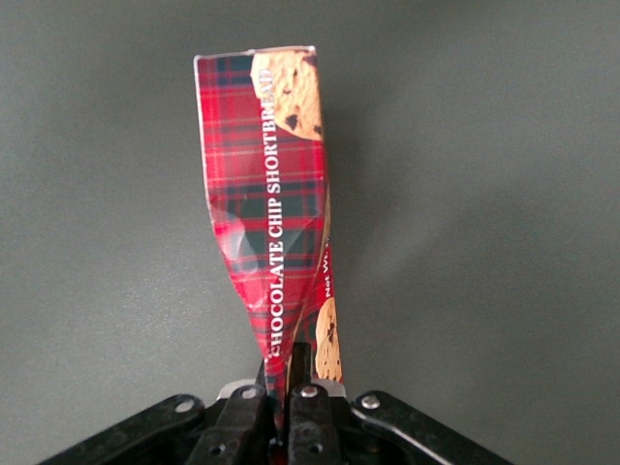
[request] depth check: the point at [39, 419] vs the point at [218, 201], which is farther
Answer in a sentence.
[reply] I'd go with the point at [39, 419].
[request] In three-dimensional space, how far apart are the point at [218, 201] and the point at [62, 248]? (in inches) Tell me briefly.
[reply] Straight line: 5.8 inches.
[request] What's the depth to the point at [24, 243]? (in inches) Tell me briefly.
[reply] Maybe 8.3 inches.
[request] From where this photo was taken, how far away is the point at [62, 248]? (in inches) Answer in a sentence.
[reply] It's roughly 8.3 inches from the lens.
